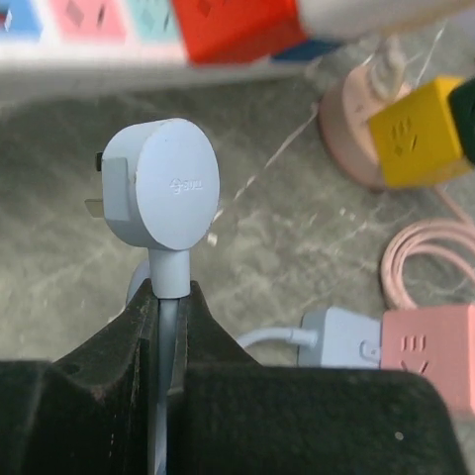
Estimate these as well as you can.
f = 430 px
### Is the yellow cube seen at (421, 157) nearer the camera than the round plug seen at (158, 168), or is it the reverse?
the round plug

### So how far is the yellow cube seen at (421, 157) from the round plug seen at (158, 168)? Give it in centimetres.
approximately 25.3cm

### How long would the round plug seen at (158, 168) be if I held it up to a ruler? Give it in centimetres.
approximately 4.9cm

